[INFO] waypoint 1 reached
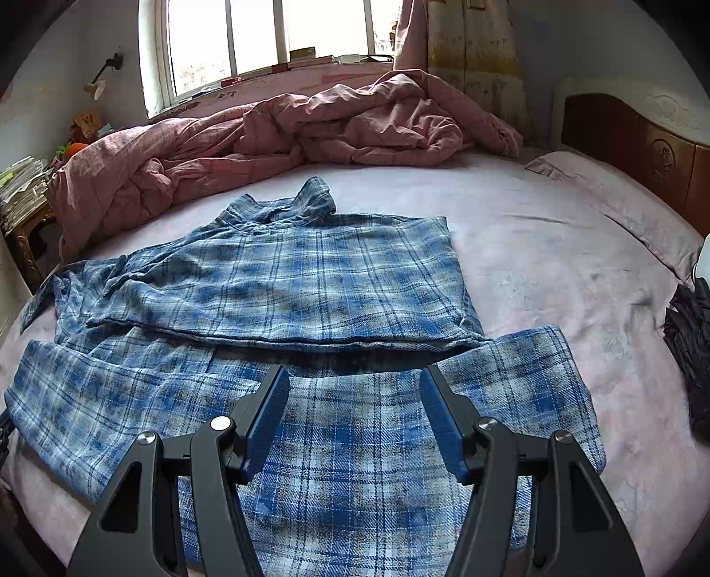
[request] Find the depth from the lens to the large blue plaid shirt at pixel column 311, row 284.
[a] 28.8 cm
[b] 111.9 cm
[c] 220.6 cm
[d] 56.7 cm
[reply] a
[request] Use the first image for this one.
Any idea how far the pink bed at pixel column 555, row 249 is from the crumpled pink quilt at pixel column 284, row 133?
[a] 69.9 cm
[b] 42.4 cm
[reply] a
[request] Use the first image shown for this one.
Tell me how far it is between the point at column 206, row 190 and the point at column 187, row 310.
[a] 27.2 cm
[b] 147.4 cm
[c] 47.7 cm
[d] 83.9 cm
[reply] c
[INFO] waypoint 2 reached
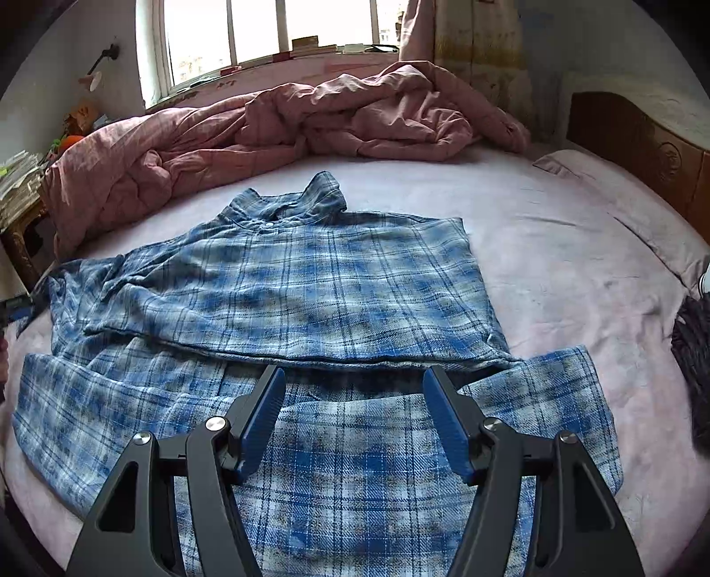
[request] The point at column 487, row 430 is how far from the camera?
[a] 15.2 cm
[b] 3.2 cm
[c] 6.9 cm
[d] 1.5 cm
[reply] c
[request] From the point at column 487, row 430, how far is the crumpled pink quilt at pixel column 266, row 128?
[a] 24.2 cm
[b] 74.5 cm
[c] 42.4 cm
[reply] b
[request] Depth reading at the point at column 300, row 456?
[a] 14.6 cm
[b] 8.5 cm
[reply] a
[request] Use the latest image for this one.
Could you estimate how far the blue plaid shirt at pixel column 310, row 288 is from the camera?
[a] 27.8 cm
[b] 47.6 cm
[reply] a
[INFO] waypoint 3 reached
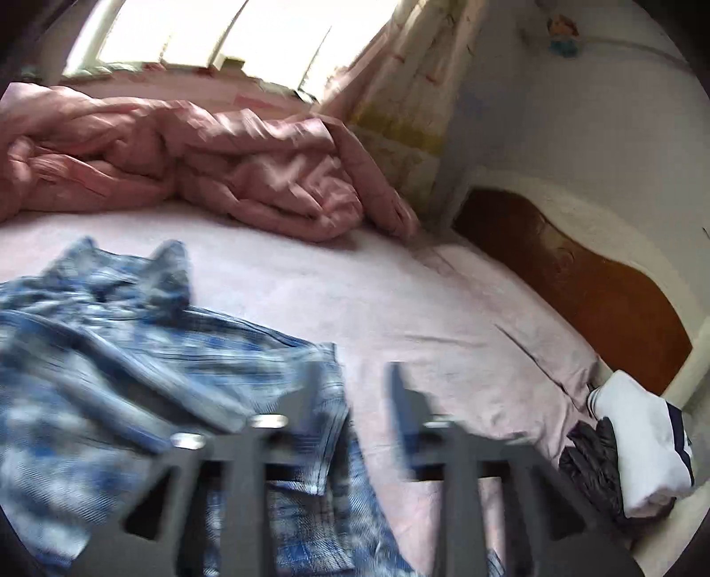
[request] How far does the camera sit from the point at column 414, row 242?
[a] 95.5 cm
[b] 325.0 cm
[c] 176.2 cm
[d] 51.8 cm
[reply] a
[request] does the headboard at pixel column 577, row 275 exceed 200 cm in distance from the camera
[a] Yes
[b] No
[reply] b
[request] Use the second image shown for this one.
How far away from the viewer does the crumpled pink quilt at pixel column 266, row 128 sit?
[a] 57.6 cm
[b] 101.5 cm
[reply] a
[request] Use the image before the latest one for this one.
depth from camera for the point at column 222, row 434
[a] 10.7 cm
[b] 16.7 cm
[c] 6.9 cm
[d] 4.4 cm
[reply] c
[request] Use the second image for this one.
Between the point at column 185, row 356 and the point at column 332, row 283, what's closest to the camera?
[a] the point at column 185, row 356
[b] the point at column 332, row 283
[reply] a
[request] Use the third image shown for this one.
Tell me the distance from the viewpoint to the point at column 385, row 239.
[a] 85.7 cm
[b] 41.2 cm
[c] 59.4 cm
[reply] a
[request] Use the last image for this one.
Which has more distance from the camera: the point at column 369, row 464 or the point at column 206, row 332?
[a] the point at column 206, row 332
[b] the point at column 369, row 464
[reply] a
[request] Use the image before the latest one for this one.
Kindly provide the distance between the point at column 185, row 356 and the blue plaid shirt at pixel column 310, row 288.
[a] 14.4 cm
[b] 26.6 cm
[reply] a
